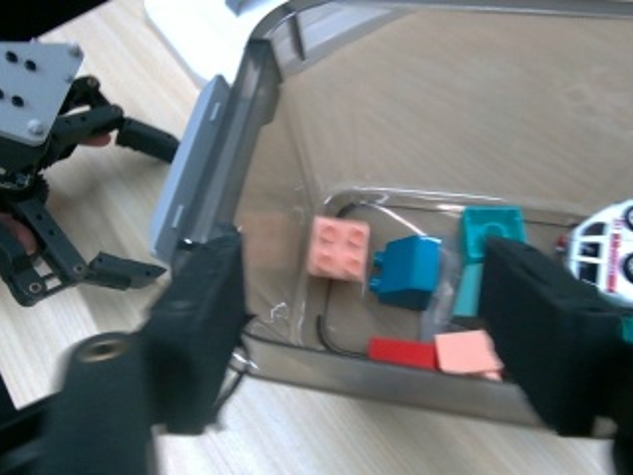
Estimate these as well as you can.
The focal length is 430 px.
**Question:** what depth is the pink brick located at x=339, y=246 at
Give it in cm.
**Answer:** 24.8 centimetres

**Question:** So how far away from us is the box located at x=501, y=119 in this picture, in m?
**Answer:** 0.232 metres

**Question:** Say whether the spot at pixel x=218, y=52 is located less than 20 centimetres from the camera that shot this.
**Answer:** no

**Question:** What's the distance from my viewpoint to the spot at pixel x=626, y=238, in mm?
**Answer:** 212 millimetres

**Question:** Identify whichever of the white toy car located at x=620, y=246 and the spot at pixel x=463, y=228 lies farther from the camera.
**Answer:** the spot at pixel x=463, y=228

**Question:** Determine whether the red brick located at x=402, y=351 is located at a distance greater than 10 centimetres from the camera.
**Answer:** yes

